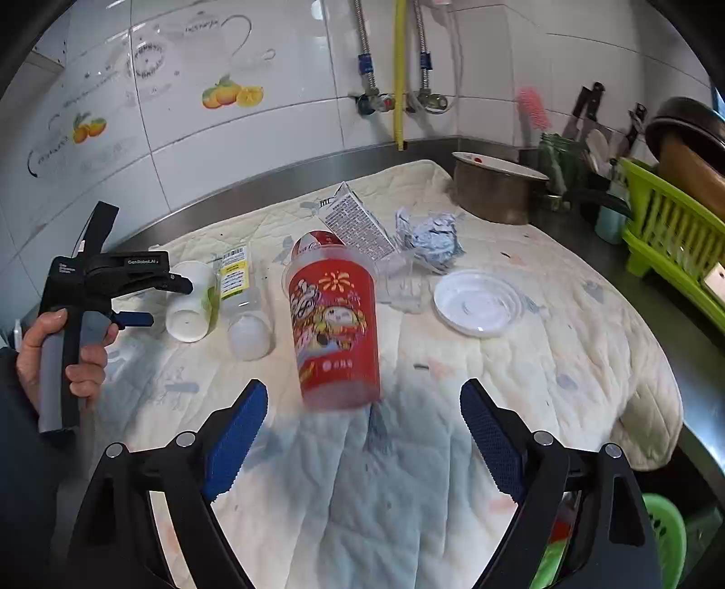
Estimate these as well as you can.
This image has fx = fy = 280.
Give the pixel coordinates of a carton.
[358, 222]

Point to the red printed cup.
[338, 326]

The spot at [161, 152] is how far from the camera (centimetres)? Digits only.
29.2

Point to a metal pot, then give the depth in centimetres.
[496, 193], 39.1 cm

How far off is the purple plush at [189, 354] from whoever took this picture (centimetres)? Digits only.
no purple plush in this image

